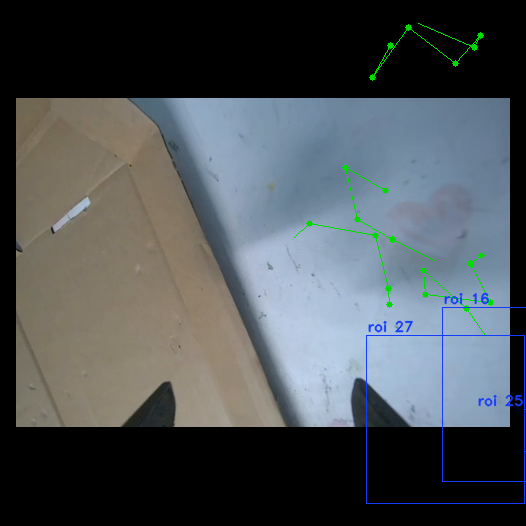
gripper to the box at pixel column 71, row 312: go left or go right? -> left
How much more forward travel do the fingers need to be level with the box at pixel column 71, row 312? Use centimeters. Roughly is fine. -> 11
